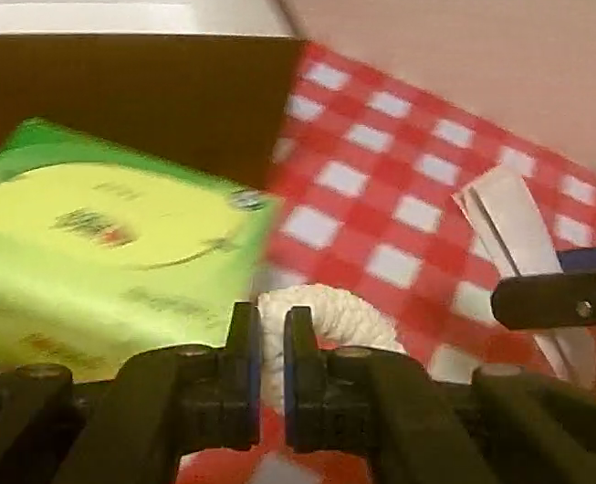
Point [390, 242] is at a depth of 17in.
Judging by eye, point [502, 214] is 9in from the camera.
The photo places point [499, 220] at a depth of 9in.
Judging by eye, point [429, 263] is 17in from the camera.
The depth of point [324, 216] is 17in.
Point [327, 128] and point [27, 283] differ in depth, and the closer of them is point [27, 283].
The actual distance between point [324, 216] and point [502, 214] is close to 8in.
The direct distance between point [390, 242] and point [499, 220] works out to 8in.
